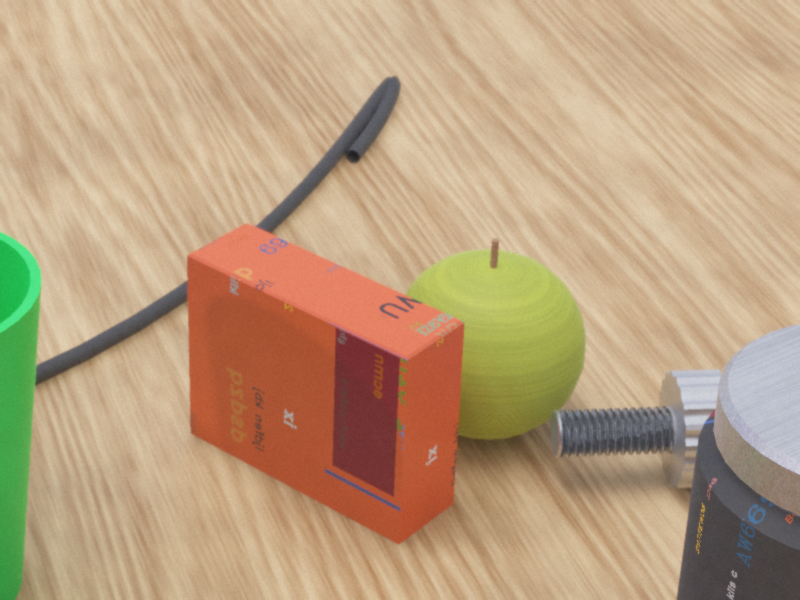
<question>What distance separates the box seen at (324, 380) from the camera?
Options: 11.6 inches | 56.1 inches | 123.1 inches | 25.5 inches</question>
<answer>25.5 inches</answer>
<question>how far is the box seen at (324, 380) from the bolt seen at (645, 426) in real life
Options: 4.2 inches | 2.2 inches</question>
<answer>4.2 inches</answer>
<question>Say the depth of the bolt seen at (645, 426).
Options: 26.7 inches | 114.8 inches | 55.3 inches | 12.8 inches</question>
<answer>26.7 inches</answer>
<question>What depth would a depth sensor at the camera report for the point at (619, 290)?
Options: 31.2 inches | 20.8 inches</question>
<answer>31.2 inches</answer>
<question>Checking: how far is the point at (296, 462) from my camera right now?
Options: 26.5 inches | 38.5 inches | 18.3 inches</question>
<answer>26.5 inches</answer>
<question>Is the point at (720, 462) farther from the camera than the point at (120, 385)?
Options: Yes | No</question>
<answer>No</answer>
